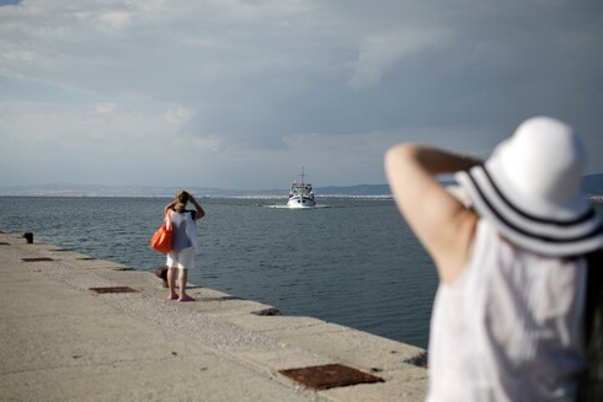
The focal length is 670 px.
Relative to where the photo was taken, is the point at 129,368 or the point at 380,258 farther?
the point at 380,258

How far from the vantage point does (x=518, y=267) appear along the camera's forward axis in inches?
67.0

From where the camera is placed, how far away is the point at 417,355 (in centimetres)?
685

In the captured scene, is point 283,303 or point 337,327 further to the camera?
point 283,303

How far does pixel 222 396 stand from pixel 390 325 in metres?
12.0

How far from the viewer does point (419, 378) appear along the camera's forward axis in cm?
578

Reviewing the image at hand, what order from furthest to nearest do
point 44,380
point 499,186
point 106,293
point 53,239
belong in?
point 53,239 → point 106,293 → point 44,380 → point 499,186

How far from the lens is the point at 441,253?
5.84ft

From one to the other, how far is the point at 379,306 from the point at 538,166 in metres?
18.5

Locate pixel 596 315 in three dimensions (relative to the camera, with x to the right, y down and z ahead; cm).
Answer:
(77, 30, 174)

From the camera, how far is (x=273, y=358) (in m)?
6.28

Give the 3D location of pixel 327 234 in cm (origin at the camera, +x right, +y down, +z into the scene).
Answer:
(243, 306, 6141)

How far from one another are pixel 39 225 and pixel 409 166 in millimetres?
70412

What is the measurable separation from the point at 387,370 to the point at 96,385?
2.55 m

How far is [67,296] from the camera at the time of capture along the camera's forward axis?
1012 centimetres

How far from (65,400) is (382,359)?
9.96 ft

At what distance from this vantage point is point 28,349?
655cm

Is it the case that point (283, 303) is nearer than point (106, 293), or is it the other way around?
point (106, 293)

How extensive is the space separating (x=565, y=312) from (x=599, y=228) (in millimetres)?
235

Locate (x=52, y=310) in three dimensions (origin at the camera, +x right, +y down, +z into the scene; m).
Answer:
(-3.32, 1.46, 8.83)

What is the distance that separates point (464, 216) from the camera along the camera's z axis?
5.71ft

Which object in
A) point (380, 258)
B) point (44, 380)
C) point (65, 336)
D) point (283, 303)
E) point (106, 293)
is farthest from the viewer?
point (380, 258)

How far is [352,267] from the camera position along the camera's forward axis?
3131cm
